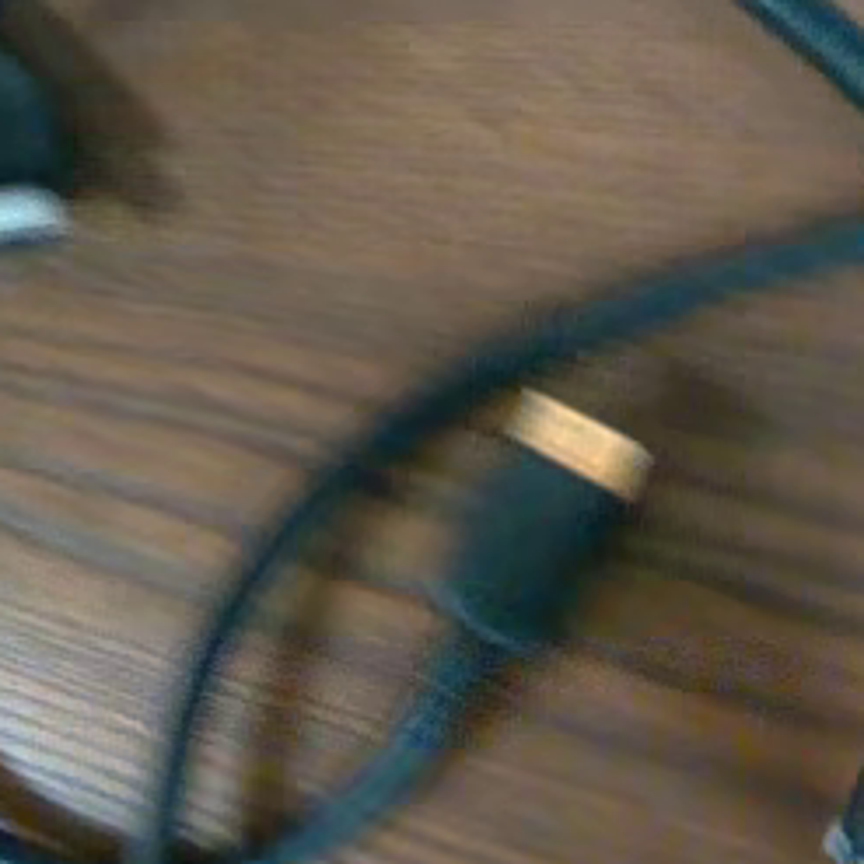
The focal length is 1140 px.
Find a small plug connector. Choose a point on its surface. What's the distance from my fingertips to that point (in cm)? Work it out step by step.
Where the fingertips would meet: at (286, 839), depth ≈ 9.5 cm
Small plug connector: at (557, 498), depth ≈ 12.5 cm
Ahead = object depth - fingertip depth = 12.5 - 9.5 = 3.0 cm
Right of the fingertips ≈ 3.0 cm
Down from the fingertips ≈ -2.6 cm
Straight-line distance = √(ahead² + right² + down²) = √(3.0² + 3.0² + (-2.6)²) = 5.0 cm
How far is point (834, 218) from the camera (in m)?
0.132
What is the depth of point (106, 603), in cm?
15.8
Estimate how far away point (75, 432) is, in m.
0.166
